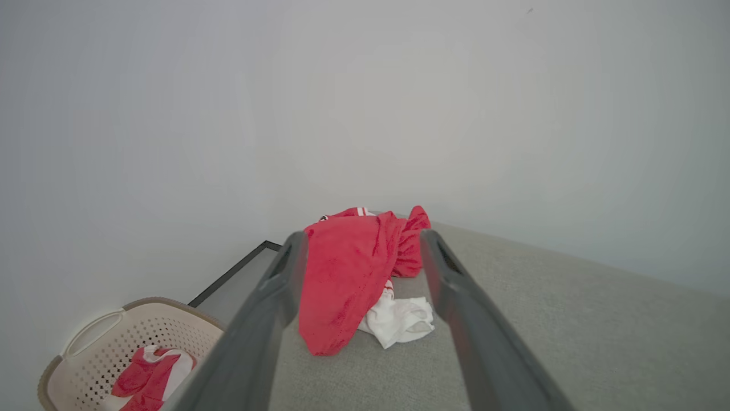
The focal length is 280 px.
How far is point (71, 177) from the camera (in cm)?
44.0
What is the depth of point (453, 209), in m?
0.62
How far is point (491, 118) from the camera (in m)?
0.52
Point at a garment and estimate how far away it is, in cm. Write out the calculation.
Position in the image: (399, 318)
Edge pixels: (375, 304), (424, 336)
Size in pixels = √((424 − 375)² + (336 − 304)²) = 59 px
True size ≈ 6.1 cm
Depth = focal length × true size ÷ size in pixels = 280 × 6.1 ÷ 59 = 28.9 cm
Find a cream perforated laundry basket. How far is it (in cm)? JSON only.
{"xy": [158, 321], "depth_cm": 57.5}
